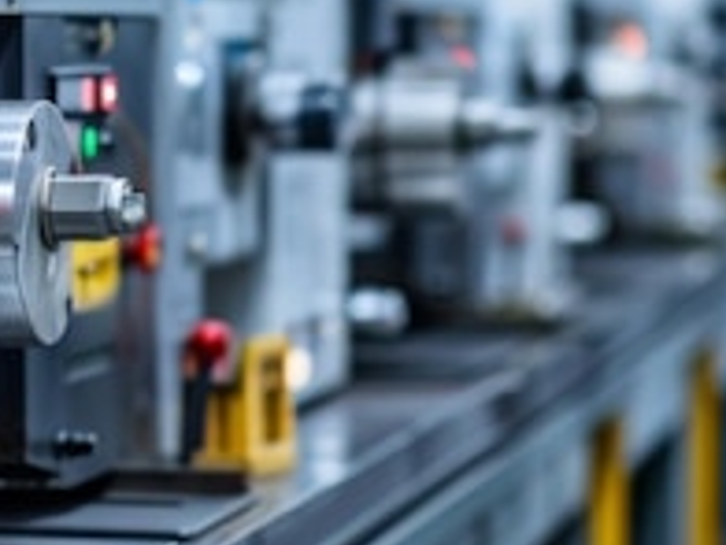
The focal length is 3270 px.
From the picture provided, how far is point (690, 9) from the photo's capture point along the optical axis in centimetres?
794

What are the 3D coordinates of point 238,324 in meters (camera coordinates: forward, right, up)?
(3.89, -0.15, -0.06)

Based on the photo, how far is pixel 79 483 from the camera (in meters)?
3.21

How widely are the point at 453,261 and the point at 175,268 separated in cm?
168

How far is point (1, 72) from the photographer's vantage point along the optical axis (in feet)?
9.61

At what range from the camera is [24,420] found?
9.95 feet

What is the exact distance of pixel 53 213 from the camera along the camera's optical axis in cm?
264

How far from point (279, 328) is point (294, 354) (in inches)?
3.0

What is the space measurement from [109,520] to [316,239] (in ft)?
3.53

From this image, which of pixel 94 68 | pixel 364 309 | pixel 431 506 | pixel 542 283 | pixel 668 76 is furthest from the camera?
pixel 668 76

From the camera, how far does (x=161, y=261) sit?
3.38 m

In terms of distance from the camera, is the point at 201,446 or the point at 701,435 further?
the point at 701,435

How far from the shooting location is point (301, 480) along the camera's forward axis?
11.4 feet

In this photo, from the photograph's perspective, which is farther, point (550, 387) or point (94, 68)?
point (550, 387)

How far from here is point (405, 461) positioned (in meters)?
3.78

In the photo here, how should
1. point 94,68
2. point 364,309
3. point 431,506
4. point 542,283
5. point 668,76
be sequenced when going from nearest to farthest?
point 94,68 → point 431,506 → point 364,309 → point 542,283 → point 668,76

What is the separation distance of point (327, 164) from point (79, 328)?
3.52 ft

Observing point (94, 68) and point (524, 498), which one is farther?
point (524, 498)

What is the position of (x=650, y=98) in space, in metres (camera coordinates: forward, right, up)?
(6.29, 0.55, 0.33)

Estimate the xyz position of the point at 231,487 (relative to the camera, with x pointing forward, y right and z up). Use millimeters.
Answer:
(3350, -135, -220)

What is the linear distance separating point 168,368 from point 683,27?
4.32m

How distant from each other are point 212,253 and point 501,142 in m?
0.97

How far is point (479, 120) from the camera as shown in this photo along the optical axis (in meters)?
4.45
